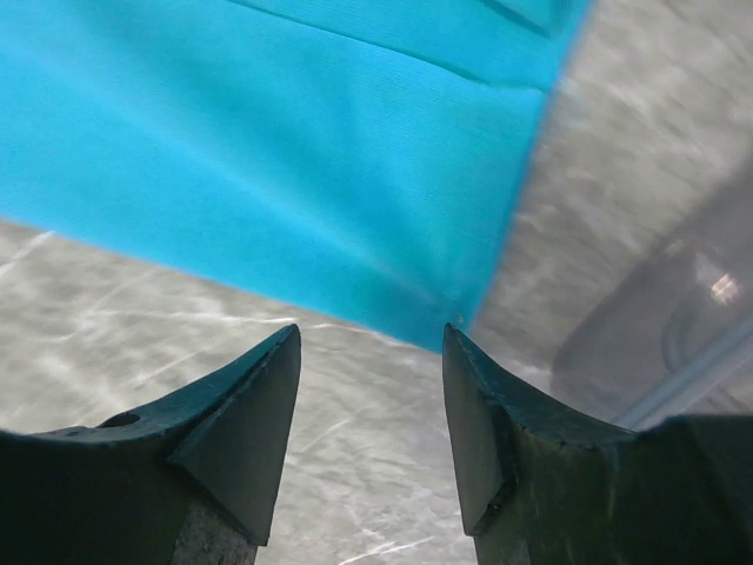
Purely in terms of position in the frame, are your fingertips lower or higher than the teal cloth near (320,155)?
In the frame, the fingertips appear lower than the teal cloth near (320,155).
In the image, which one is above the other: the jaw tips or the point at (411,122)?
The point at (411,122) appears above the jaw tips in the image.
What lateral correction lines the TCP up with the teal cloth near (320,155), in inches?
I'd say 0.8 inches left.
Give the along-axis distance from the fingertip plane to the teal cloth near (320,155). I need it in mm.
63 millimetres forward.
